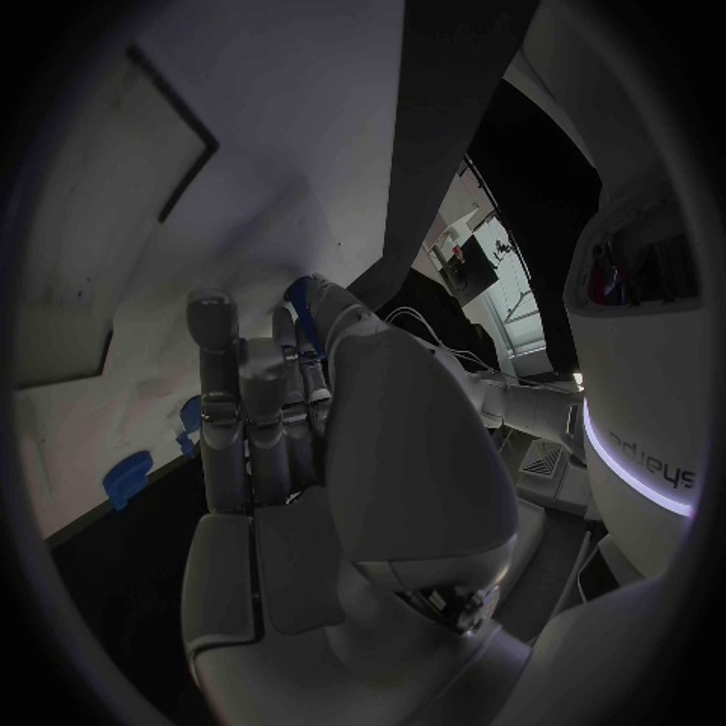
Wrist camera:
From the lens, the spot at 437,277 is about 146 centimeters away.
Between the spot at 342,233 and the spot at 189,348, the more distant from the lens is the spot at 342,233.
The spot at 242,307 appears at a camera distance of 10 centimeters.
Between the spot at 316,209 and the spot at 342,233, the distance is 4 centimeters.
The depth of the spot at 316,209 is 9 centimeters.
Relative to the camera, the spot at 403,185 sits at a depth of 12 centimeters.
